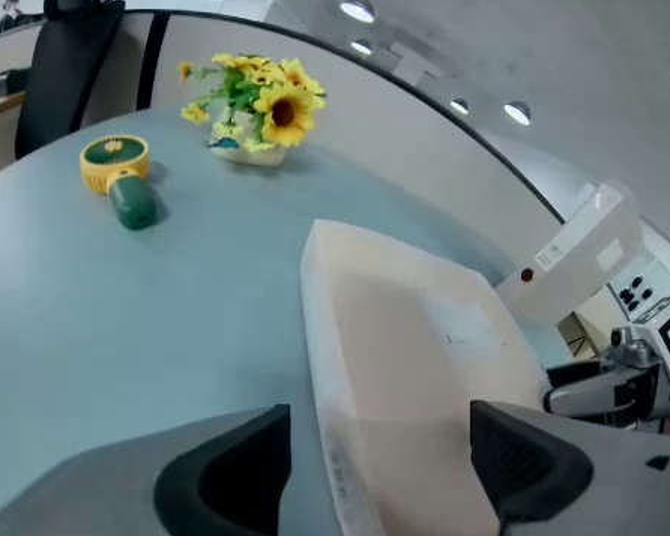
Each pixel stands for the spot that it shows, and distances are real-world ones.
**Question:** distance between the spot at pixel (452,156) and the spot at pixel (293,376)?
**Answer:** About 27.1 inches.

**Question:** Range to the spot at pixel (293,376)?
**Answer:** About 5.8 inches.

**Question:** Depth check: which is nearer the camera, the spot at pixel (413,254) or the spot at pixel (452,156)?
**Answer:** The spot at pixel (413,254).

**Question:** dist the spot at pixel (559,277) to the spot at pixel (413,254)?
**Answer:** About 14.9 inches.

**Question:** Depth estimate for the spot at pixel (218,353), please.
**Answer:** About 5.5 inches.

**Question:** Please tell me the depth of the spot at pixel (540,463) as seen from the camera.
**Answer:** About 1.2 inches.

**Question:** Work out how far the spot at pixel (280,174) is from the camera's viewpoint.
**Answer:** About 14.6 inches.

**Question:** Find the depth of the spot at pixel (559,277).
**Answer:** About 11.5 inches.

